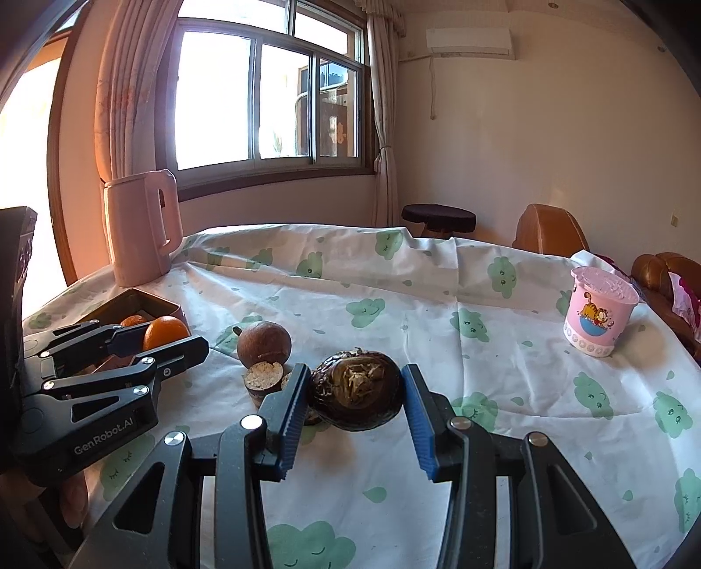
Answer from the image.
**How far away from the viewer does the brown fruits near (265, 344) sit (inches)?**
Depth: 8.1 in.

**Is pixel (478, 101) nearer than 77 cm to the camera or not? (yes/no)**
no

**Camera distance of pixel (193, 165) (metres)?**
That's 1.079 m.

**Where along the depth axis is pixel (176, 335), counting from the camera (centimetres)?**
It's roughly 14.1 cm from the lens.

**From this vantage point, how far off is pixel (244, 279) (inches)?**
Maybe 15.4 in.

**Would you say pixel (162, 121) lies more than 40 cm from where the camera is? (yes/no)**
yes

